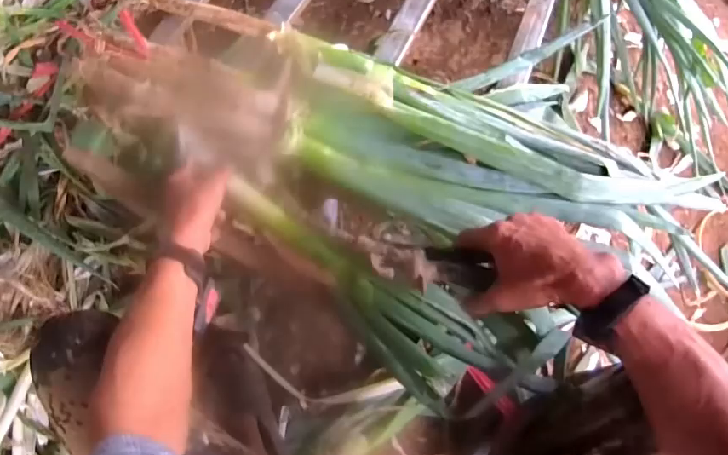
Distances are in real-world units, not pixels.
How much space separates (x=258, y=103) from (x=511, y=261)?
1.177ft

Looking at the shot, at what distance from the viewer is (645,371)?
0.36 metres

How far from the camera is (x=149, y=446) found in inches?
12.17

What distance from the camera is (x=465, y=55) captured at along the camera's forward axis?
1.04m

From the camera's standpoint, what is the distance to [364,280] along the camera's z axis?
1.921ft

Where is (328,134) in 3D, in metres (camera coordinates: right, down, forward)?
(-0.041, -0.107, 0.595)

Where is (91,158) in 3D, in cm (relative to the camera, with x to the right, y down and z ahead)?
(-37.4, -8.7, 64.6)

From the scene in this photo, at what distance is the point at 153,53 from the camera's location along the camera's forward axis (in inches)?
25.40

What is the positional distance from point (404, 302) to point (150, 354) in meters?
0.29

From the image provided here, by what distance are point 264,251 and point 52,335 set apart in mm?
283

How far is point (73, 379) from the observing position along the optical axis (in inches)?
15.22

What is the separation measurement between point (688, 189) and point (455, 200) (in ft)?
1.14

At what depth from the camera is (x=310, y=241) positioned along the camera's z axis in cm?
59.6

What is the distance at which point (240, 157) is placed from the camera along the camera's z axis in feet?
2.04

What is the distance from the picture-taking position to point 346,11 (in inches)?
41.64

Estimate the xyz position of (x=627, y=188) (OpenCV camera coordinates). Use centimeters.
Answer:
(31.5, -3.7, 56.7)

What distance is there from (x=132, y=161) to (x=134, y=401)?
422 mm

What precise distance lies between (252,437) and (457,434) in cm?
33.1
